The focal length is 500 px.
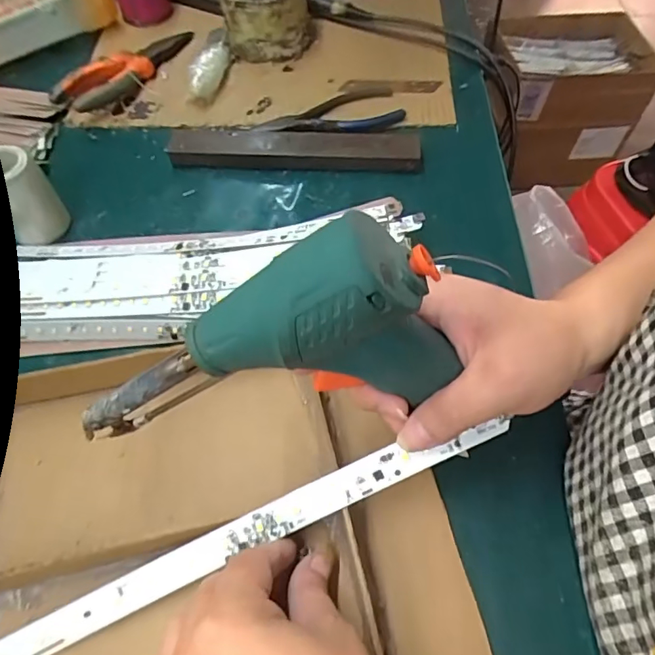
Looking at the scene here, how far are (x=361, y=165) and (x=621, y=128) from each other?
3.829 ft

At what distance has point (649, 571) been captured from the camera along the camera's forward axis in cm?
18.6

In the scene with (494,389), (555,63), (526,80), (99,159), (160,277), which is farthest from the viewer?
(555,63)

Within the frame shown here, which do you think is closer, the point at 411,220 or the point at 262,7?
the point at 411,220

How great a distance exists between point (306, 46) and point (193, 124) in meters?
0.15

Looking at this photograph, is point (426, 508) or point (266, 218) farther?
point (266, 218)

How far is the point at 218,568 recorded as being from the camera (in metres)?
0.25

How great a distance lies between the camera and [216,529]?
0.829 feet

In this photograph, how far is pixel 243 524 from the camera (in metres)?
0.25

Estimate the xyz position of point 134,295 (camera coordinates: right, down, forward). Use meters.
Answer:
(-0.129, -0.021, 0.337)

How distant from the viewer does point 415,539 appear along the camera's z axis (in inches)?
10.64

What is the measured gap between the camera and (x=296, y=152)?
1.379 feet

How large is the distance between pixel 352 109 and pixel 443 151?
0.10 m

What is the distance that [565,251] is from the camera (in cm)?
61.6

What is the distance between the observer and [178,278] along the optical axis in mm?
335

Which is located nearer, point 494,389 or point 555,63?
point 494,389

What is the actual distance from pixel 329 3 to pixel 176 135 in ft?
0.76

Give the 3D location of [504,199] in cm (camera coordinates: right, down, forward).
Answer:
(14.6, -10.6, 41.6)

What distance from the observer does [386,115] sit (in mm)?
449

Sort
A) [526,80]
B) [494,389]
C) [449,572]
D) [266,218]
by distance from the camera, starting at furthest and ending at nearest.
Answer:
[526,80] → [266,218] → [449,572] → [494,389]

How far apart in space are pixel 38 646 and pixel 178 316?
7.49 inches

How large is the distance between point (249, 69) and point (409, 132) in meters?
0.18

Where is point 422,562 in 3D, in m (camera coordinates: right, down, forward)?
(0.050, 0.123, 0.265)
